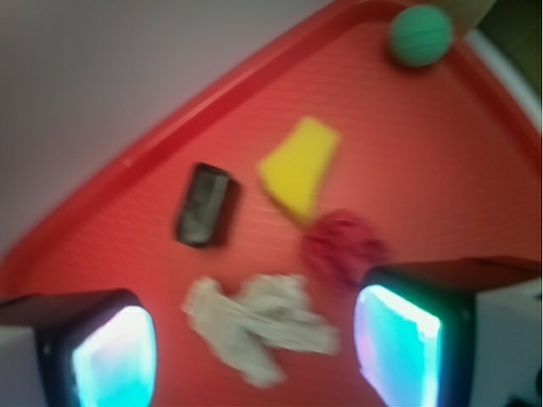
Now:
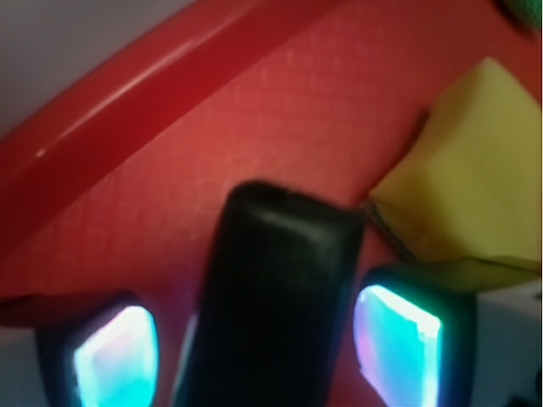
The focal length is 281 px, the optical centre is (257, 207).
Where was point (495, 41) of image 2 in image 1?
[374, 89]
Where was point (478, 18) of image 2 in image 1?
[364, 75]
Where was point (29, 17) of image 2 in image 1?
[130, 93]
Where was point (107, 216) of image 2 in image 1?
[162, 181]
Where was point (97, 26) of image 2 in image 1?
[161, 99]
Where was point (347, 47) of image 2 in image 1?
[274, 104]
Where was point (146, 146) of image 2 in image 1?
[179, 152]
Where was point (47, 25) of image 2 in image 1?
[139, 97]
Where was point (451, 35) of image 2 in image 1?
[339, 90]
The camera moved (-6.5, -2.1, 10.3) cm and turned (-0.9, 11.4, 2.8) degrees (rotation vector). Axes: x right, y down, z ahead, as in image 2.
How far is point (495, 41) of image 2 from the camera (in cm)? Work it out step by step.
Same point in image 1: (374, 89)
Lens distortion: too large to triangulate
Depth ≈ 10.8 cm
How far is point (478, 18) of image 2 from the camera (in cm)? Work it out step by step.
Same point in image 1: (364, 75)
Lens distortion: too large to triangulate
Depth ≈ 10.8 cm
